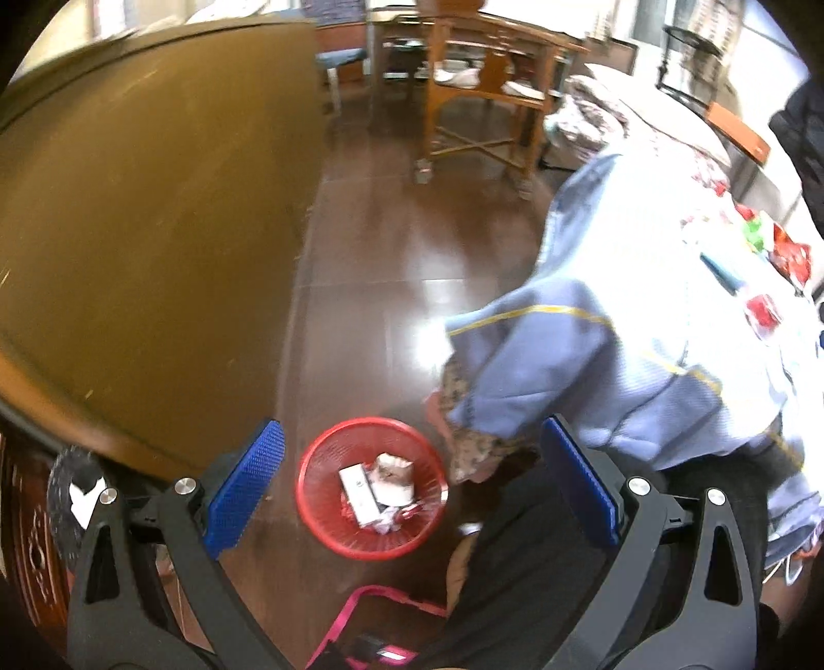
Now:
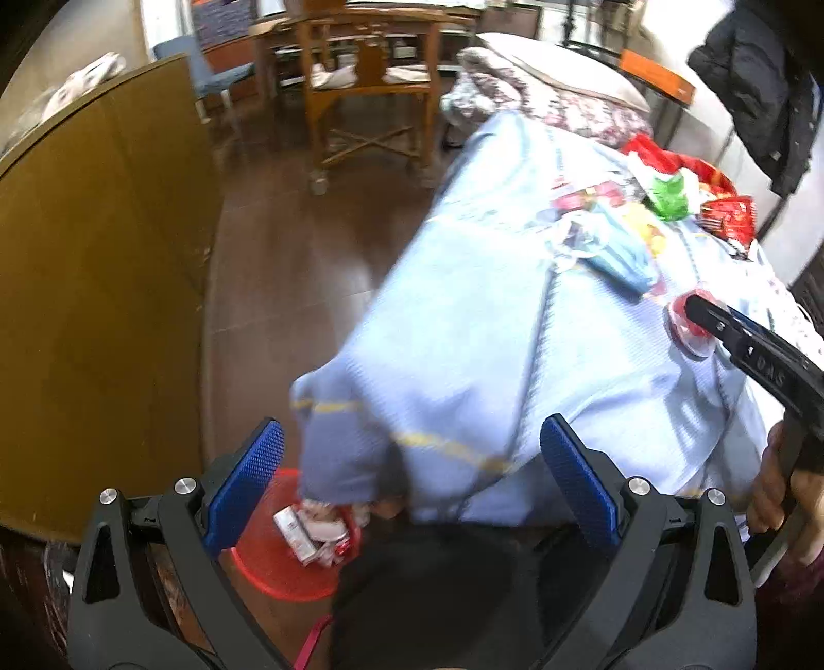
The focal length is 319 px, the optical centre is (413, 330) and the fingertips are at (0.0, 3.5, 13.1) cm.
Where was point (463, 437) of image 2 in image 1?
[655, 345]
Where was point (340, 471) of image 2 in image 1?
[528, 379]
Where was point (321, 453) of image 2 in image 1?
[517, 360]
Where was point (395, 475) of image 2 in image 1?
[579, 384]
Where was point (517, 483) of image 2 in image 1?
[666, 407]
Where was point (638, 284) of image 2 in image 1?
[735, 283]
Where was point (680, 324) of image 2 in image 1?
[752, 316]
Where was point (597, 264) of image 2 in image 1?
[711, 263]
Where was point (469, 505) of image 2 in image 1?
[623, 428]
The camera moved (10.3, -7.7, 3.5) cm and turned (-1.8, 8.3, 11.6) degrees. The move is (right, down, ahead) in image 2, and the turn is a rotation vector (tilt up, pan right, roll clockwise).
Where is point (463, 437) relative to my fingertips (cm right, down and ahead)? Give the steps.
Match in image 1: (655, 345)
Lens distortion: too large to triangulate
Estimated depth ≈ 14.6 cm
Right of the camera ≈ 2.4 cm
Down from the camera ≈ 5.1 cm
Offset = (right, down, depth) - fingertips = (2.4, 5.1, 14.6) - (0.0, 3.5, 13.1) = (2.4, 1.6, 1.5) cm
Would closing now pinch that exact spot? no
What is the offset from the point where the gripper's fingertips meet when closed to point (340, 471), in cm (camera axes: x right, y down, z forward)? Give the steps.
Match in image 1: (528, 379)
Lens distortion: too large to triangulate
Estimated depth ≈ 19.0 cm
Right of the camera ≈ -4.8 cm
Down from the camera ≈ 9.2 cm
Offset = (right, down, depth) - fingertips = (-4.8, 9.2, 19.0) - (0.0, 3.5, 13.1) = (-4.8, 5.7, 5.9) cm
Would closing now pinch that exact spot? no
